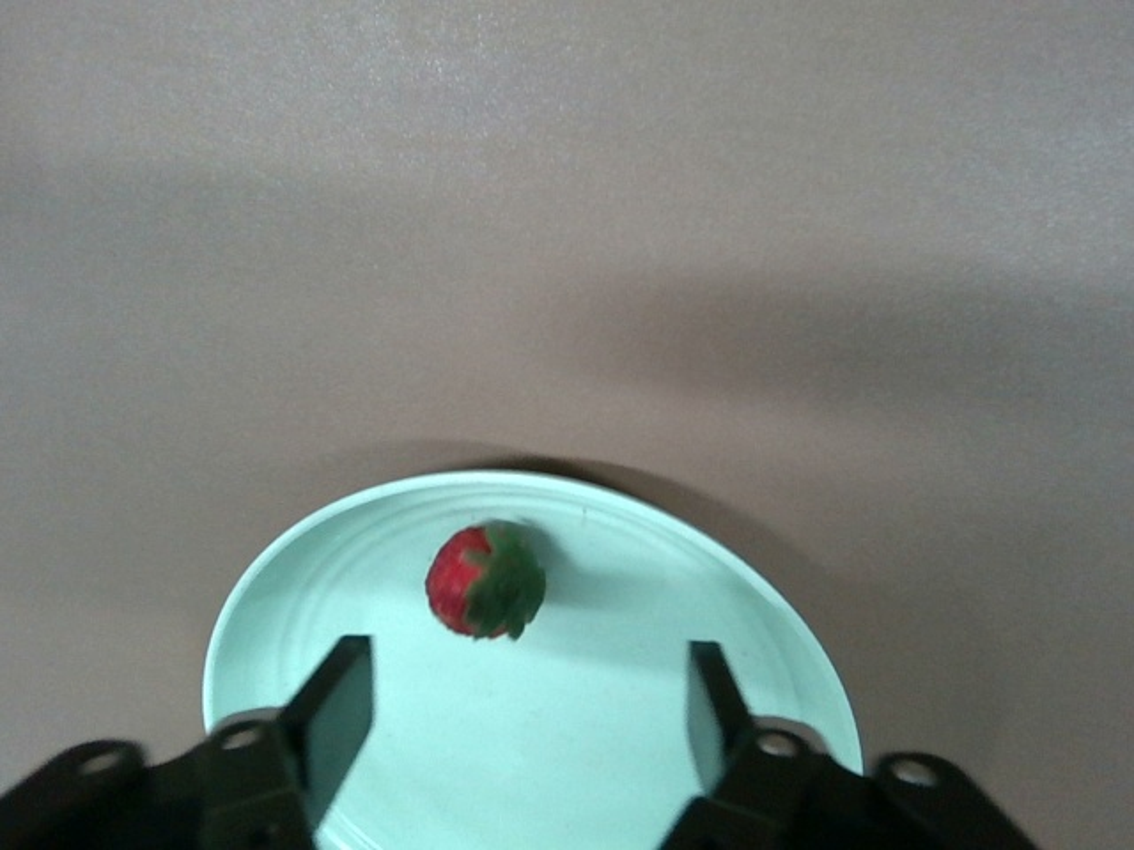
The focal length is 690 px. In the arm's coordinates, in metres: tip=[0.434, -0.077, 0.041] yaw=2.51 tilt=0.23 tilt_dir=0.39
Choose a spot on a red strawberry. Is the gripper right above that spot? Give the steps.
Red strawberry: at (486, 583)
Spot straight below the gripper: (555, 599)
Error right in the picture ≈ -0.014 m
Error up in the picture ≈ 0.019 m
Picture right, in the arm's axes = (cos(yaw), sin(yaw)) = (cos(2.51), sin(2.51)) = (-0.807, 0.590)
Picture up, in the arm's axes = (-sin(yaw), cos(yaw)) = (-0.590, -0.807)
Move = error right · picture right + error up · picture up = -0.014 · (-0.807, 0.590) + 0.019 · (-0.590, -0.807) = (0.000, -0.024) m
New position = tip + move = (0.434, -0.077) + (0.000, -0.024) = (0.434, -0.101) m
Length of the move = √(0.000² + (-0.024)²) = 0.024 m
Lined up (within 0.02 m)? 0.024 ≥ 0.02, so no
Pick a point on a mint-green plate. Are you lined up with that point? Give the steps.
Mint-green plate: at (541, 739)
Spot straight below the gripper: (555, 599)
Error right in the picture ≈ -0.007 m
Error up in the picture ≈ -0.053 m
Picture right, in the arm's axes = (cos(yaw), sin(yaw)) = (cos(2.51), sin(2.51)) = (-0.807, 0.590)
Picture up, in the arm's axes = (-sin(yaw), cos(yaw)) = (-0.590, -0.807)
Move = error right · picture right + error up · picture up = -0.007 · (-0.807, 0.590) + (-0.053) · (-0.590, -0.807) = (0.037, 0.039) m
New position = tip + move = (0.434, -0.077) + (0.037, 0.039) = (0.471, -0.038) m
Length of the move = √(0.037² + 0.039²) = 0.054 m
Lined up (within 0.02 m)? 0.054 ≥ 0.02, so no
